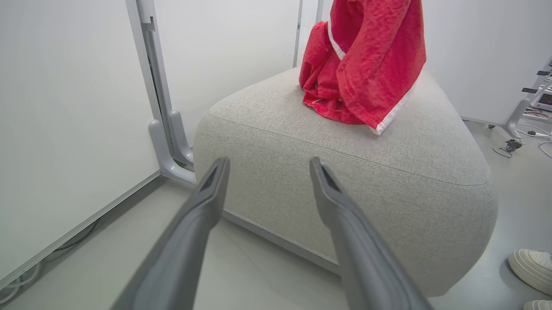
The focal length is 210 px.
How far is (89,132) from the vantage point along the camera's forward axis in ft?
1.498

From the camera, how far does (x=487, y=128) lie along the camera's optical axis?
4.353ft

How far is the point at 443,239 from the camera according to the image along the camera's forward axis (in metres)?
0.276

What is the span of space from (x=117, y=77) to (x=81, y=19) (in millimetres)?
127

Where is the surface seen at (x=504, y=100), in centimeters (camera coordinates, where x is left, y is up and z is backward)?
(-129.0, 26.9, -111.1)

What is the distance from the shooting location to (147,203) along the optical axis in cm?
65.1

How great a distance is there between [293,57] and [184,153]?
1.076 metres

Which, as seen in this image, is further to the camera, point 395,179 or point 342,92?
point 342,92

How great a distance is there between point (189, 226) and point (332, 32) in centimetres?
38.7

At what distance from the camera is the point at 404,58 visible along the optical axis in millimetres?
309

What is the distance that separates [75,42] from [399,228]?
659mm

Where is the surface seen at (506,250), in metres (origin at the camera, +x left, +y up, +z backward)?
(-0.662, -0.291, -0.556)

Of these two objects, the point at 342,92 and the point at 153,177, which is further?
the point at 153,177

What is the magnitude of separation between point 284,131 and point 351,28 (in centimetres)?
20.5

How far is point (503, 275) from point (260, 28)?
120.2 centimetres

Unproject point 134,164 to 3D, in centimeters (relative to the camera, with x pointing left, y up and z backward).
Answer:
(39.3, -4.5, -58.3)

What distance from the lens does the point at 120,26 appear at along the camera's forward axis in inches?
17.98

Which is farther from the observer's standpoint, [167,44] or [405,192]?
[167,44]

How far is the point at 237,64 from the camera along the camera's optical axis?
2.965 ft

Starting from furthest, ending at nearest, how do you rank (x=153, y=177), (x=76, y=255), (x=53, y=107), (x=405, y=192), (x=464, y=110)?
(x=464, y=110) > (x=153, y=177) > (x=76, y=255) > (x=53, y=107) > (x=405, y=192)

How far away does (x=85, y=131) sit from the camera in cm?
44.9

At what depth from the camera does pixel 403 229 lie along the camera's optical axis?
0.294 metres

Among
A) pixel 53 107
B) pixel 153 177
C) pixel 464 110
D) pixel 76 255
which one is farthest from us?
pixel 464 110
